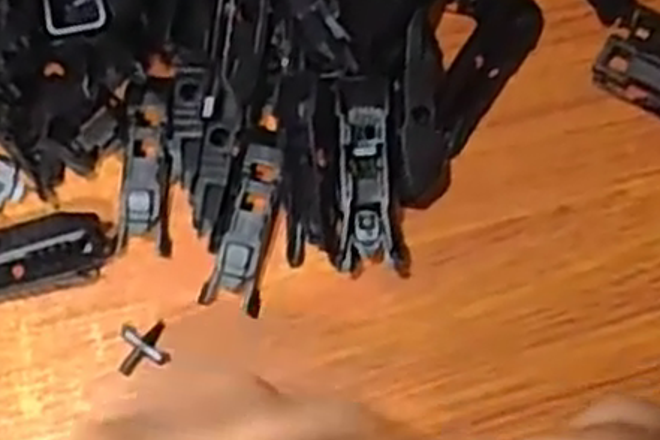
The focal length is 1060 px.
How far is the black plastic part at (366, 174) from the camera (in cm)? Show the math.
Edge pixels: (370, 76), (371, 261)
True size ≈ 6.5 cm
Size in the image = √((371 − 370)² + (261 − 76)²) = 185 px
Depth = focal length × true size ÷ size in the image = 1060 × 6.5 ÷ 185 = 37.2 cm
